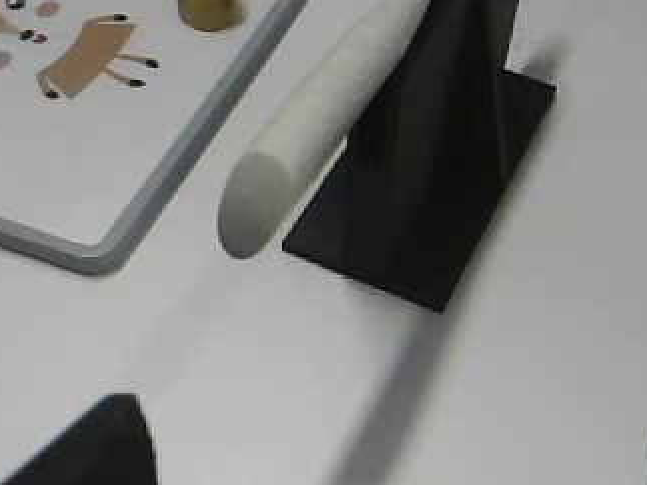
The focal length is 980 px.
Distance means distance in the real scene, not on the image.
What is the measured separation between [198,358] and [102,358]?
37mm

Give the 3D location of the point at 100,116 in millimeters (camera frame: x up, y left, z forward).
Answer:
(58, 102, 468)

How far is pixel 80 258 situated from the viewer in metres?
0.415

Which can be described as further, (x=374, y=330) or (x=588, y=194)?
(x=588, y=194)

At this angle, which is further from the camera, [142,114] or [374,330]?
[142,114]

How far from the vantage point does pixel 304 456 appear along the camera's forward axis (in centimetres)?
36.9

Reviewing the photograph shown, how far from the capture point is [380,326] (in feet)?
1.330

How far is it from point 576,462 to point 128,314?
18.8cm

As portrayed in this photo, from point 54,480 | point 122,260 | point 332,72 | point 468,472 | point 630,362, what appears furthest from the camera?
point 122,260

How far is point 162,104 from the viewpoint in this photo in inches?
18.70

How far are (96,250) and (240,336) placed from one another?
70mm

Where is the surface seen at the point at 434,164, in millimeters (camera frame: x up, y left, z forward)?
(33, -47, 417)

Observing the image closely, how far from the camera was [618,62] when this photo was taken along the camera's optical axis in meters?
0.508

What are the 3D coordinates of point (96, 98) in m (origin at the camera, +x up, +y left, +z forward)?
(0.067, 0.105, 0.476)

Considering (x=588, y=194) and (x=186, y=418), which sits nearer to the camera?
(x=186, y=418)

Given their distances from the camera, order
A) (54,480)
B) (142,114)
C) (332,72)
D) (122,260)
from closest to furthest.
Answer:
(54,480) → (332,72) → (122,260) → (142,114)

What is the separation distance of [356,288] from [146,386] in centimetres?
9.4

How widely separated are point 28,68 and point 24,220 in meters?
0.095

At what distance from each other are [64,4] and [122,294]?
181 mm

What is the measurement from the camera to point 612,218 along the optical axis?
0.442m

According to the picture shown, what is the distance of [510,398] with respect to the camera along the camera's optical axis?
38.4cm

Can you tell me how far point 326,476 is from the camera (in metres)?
0.364

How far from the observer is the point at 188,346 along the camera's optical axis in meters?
0.399
